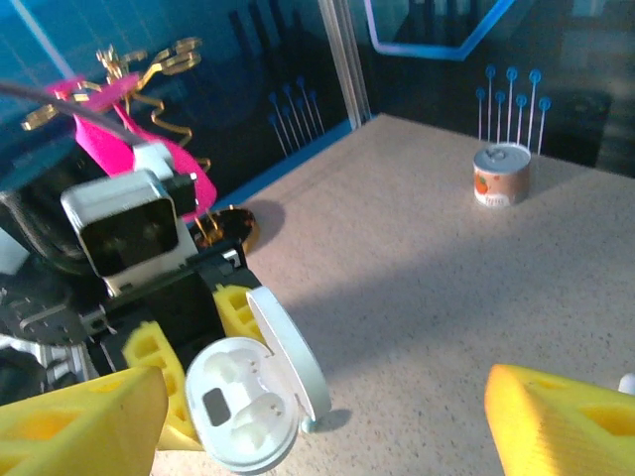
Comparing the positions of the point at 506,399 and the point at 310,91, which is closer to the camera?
the point at 506,399

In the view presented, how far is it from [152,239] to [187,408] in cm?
8.0

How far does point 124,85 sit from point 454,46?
51.5 cm

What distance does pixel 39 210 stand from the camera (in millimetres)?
222

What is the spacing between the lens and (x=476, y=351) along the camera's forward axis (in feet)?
1.364

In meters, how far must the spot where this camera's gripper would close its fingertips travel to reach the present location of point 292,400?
0.070

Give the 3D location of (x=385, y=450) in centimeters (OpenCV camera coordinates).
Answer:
(6.4, 20.0, 36.9)

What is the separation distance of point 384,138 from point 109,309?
27.62 inches

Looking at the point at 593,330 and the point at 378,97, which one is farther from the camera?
the point at 378,97

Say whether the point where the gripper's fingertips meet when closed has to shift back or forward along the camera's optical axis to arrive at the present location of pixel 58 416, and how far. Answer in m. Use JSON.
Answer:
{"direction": "back", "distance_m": 0.022}

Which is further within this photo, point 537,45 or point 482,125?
point 482,125

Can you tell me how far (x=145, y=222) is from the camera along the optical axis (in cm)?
17.8

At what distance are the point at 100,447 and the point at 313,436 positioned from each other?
37.0cm

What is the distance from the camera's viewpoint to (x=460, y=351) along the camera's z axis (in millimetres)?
421

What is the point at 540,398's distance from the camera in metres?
0.072

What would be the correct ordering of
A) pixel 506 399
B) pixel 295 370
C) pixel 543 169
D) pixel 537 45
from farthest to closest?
pixel 543 169 > pixel 537 45 > pixel 295 370 > pixel 506 399

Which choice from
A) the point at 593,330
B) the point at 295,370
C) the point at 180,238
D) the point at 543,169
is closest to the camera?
the point at 295,370

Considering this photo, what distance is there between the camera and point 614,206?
19.86 inches

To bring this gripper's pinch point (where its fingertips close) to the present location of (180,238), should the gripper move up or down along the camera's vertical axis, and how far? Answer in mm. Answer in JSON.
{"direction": "up", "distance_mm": 37}

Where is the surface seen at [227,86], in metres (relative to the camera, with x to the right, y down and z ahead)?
(-0.175, -0.299, 0.743)

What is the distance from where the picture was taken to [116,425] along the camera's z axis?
73 millimetres

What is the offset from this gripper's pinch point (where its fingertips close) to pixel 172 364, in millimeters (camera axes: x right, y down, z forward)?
(-68, 21, 83)

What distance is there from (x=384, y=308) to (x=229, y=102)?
0.515m

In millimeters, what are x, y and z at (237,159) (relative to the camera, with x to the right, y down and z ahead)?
(-170, -174, 814)

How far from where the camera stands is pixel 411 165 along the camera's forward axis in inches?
27.75

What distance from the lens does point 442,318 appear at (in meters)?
0.457

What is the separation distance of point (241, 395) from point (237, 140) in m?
0.708
